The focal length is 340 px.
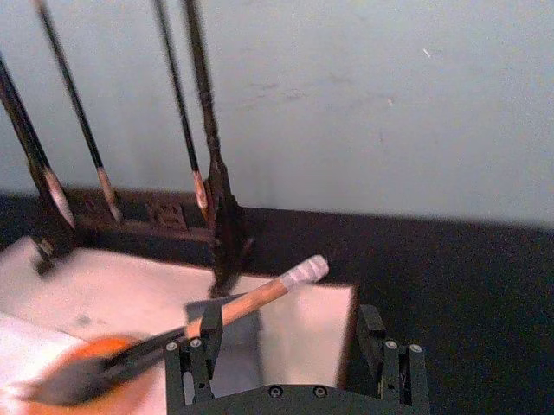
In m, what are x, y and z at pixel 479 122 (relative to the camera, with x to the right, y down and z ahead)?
(0.233, -0.098, 0.386)

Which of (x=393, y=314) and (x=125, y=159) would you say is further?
(x=125, y=159)

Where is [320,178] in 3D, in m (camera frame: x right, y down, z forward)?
(0.064, -0.042, 0.483)

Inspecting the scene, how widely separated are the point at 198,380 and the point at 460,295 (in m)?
0.30

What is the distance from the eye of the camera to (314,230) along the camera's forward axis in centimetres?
46.1

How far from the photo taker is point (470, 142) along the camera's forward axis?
0.40 m

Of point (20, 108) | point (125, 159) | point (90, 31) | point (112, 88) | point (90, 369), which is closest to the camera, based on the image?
point (90, 369)

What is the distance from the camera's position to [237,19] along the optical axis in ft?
1.34

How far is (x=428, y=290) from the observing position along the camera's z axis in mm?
344

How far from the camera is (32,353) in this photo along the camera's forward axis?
0.33 m

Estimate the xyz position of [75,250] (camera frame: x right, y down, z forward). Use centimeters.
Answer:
(-27.7, 5.9, 47.0)

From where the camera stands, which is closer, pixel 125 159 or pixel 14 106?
pixel 14 106

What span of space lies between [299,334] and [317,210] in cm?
23.1

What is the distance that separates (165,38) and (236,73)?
0.18 meters

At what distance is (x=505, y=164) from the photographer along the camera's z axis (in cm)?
40.1

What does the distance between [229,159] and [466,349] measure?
37.7cm

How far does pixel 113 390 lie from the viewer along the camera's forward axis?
0.857 feet

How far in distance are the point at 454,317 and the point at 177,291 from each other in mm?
285

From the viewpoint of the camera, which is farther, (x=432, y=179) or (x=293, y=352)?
(x=432, y=179)

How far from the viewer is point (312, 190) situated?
497 mm

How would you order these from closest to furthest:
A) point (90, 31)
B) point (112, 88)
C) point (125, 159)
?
point (90, 31), point (112, 88), point (125, 159)

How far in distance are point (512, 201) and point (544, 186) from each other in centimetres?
3.7

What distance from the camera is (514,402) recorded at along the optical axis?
0.25m
